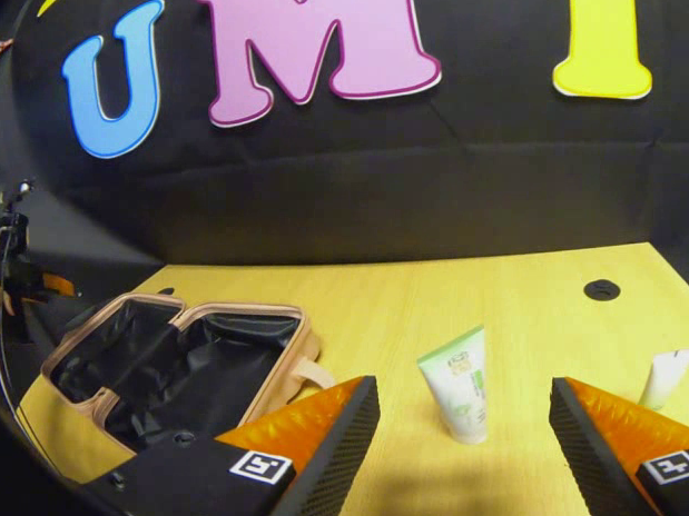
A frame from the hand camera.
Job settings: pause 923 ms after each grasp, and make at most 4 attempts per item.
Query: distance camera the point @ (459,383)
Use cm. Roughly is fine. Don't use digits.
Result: Twenty-three centimetres.
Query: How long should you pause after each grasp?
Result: 923 ms
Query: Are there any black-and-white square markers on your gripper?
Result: Yes, there are.
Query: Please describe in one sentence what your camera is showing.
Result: Two gripper fingers with orange pads reach over a light wooden table holding an open, dark-lined case and upright tubes, with big colourful letters on a black backdrop behind.
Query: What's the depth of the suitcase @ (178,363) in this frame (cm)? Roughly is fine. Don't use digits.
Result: Forty-six centimetres.
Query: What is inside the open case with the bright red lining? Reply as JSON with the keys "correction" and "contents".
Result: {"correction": "The lining is black, not bright red.", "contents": "The case looks empty."}
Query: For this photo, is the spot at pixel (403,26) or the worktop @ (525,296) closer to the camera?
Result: The spot at pixel (403,26).
